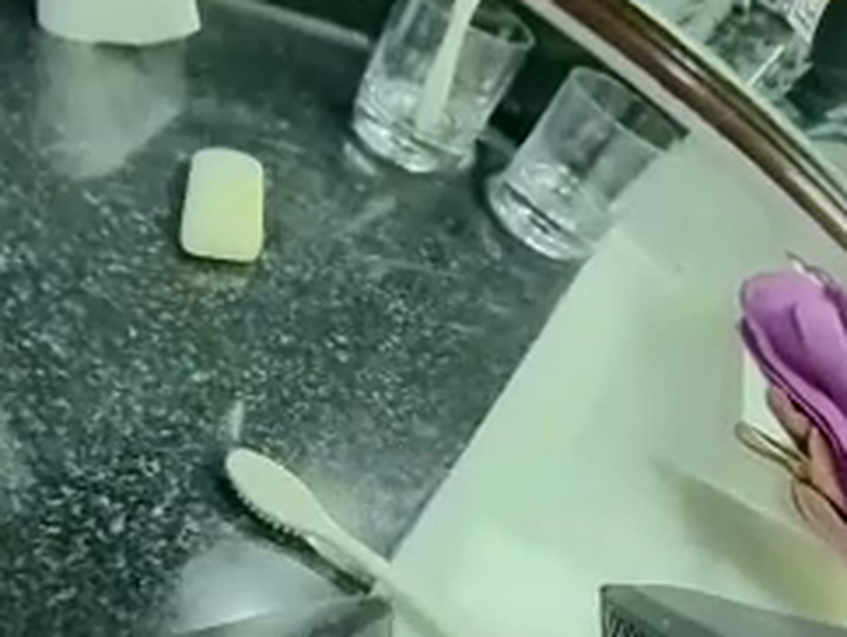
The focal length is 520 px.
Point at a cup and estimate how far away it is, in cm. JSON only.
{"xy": [596, 138], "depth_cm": 26.2}
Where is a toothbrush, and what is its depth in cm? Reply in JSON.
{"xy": [278, 498], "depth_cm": 14.9}
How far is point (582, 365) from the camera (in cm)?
27.1
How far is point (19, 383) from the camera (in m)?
0.131
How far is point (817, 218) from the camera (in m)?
0.307
